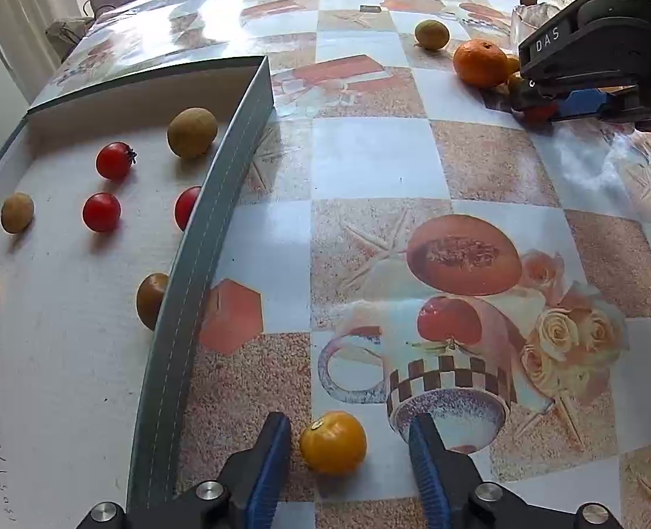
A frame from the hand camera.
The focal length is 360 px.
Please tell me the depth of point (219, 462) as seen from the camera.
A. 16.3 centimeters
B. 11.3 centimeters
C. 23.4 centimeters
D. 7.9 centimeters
B.
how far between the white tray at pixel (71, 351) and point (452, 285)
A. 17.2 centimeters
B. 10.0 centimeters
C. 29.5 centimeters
A.
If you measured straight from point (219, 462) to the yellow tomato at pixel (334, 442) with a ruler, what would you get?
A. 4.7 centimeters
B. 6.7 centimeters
A.
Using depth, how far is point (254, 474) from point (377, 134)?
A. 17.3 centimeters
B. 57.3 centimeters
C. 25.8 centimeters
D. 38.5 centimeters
A.
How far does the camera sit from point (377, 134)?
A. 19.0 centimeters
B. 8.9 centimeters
A.
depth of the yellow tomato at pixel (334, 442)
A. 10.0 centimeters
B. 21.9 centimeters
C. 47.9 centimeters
A.
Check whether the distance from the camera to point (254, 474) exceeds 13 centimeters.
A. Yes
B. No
B.
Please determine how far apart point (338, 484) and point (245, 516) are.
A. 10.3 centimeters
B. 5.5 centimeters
B.
